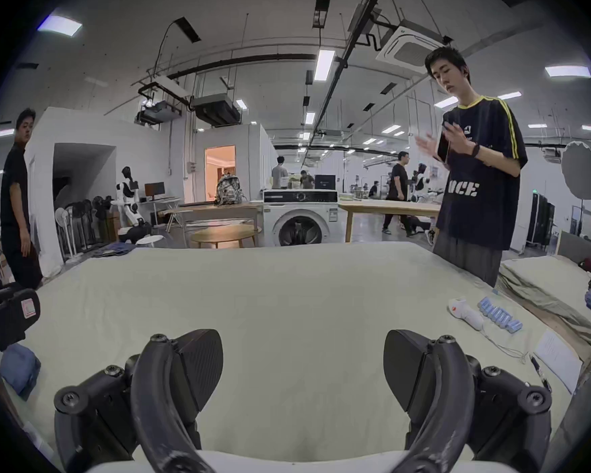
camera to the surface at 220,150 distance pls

approximately 6022 mm

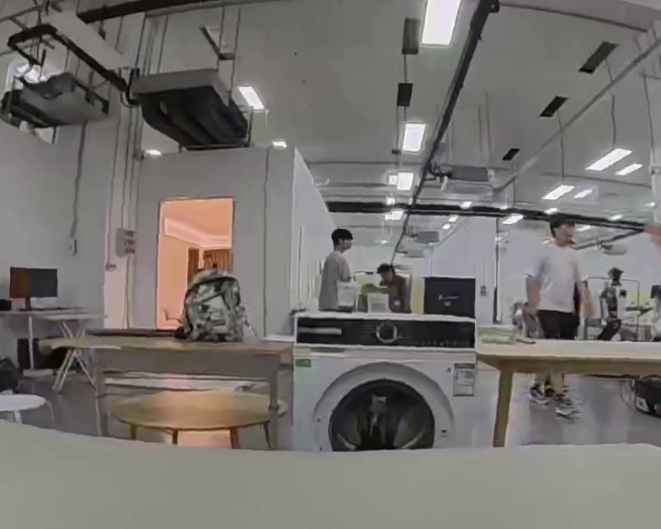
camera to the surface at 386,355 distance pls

approximately 1462 mm

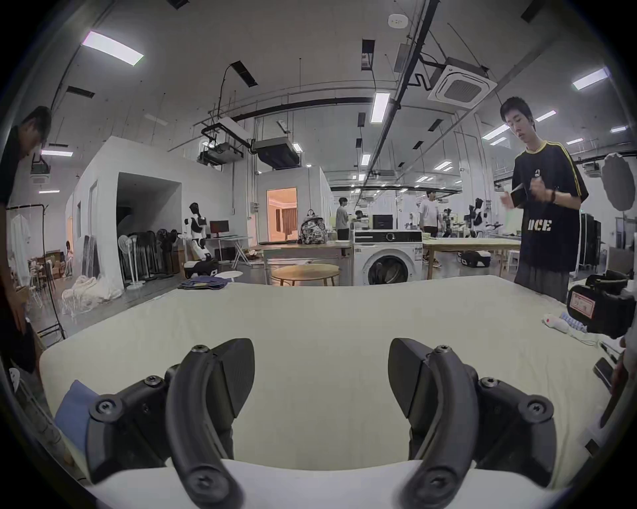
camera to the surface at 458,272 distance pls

approximately 3485 mm

